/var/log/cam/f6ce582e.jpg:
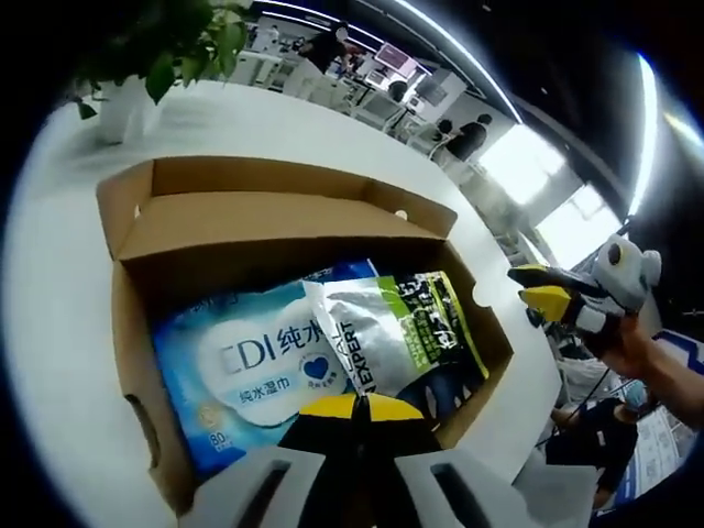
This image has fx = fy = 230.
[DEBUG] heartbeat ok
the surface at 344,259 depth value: 6.9 inches
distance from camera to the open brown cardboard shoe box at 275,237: 4.8 inches
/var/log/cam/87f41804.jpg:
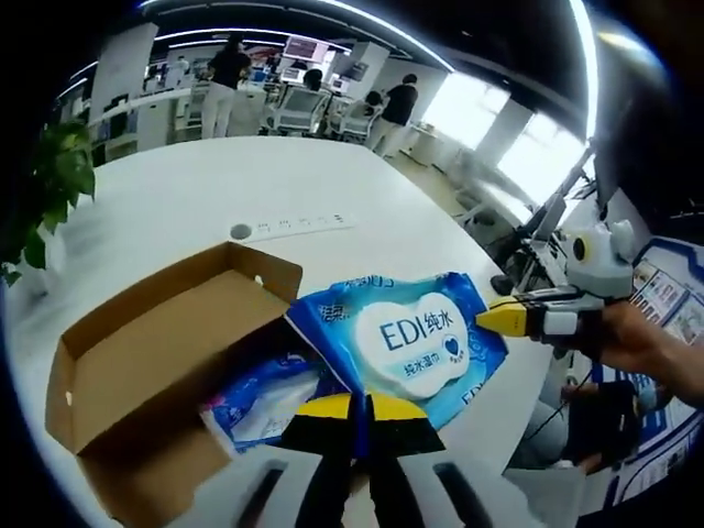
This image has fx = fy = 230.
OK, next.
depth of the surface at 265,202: 17.2 inches
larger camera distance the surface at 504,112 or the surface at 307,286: the surface at 504,112
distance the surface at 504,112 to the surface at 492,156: 39.7 inches
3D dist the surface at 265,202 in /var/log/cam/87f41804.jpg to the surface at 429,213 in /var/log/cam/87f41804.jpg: 19.7 inches
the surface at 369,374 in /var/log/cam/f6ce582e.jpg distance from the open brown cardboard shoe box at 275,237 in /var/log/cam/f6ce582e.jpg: 3.6 inches
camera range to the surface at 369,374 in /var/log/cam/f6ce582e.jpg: 4.8 inches
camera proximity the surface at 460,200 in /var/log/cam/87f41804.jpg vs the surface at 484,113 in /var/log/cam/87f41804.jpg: the surface at 460,200 in /var/log/cam/87f41804.jpg
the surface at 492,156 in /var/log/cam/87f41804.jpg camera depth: 129.3 inches
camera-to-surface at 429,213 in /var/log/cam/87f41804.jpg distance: 27.6 inches
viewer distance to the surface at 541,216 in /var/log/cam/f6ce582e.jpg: 127.3 inches
